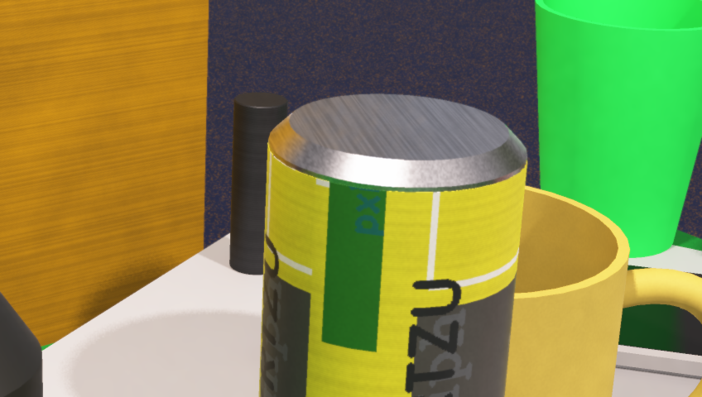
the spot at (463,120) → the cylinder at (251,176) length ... 10.0 inches.
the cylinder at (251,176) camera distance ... 22.3 inches.
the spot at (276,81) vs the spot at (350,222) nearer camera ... The spot at (350,222).
